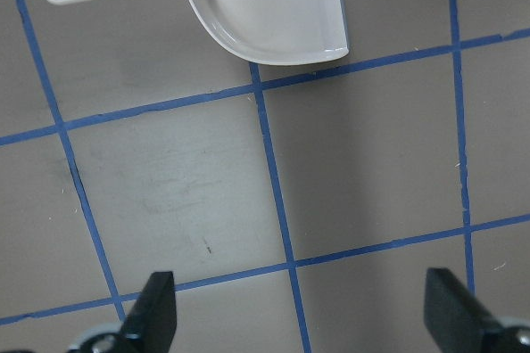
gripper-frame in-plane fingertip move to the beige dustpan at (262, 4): 2.7 centimetres left, 15.7 centimetres up
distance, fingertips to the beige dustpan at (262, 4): 37.7 centimetres
